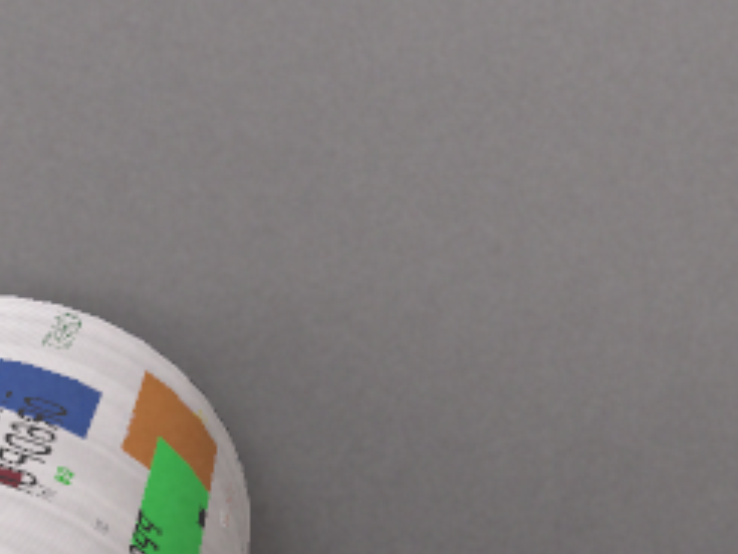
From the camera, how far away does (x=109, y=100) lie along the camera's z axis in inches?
6.97

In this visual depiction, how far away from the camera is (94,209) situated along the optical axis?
0.182 metres

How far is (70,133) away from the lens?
0.586 ft

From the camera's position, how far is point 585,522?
0.668ft

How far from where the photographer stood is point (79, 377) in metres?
0.165

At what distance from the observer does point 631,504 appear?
20.3 cm
